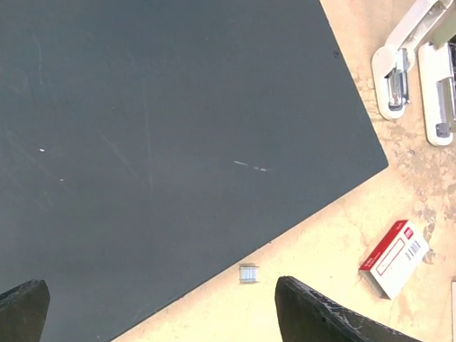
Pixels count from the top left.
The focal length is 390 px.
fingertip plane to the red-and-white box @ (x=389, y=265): 123 millimeters
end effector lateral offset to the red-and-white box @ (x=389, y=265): 196 millimeters to the right
